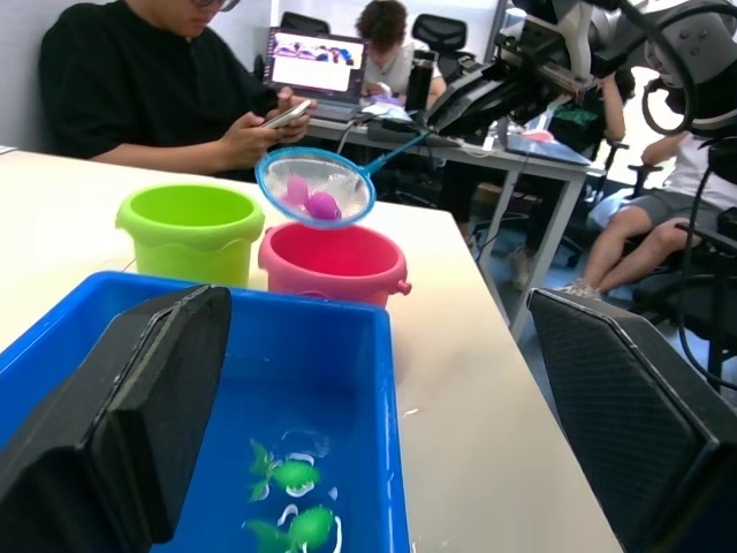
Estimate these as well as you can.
farther target (the point at (511, 54), the point at (146, 24)) = point at (146, 24)
depth at the point at (257, 210) (inches) = 14.6
the point at (428, 354) camera depth (inches) = 15.9
the point at (428, 354) to the point at (511, 54) dist (inches) = 9.9
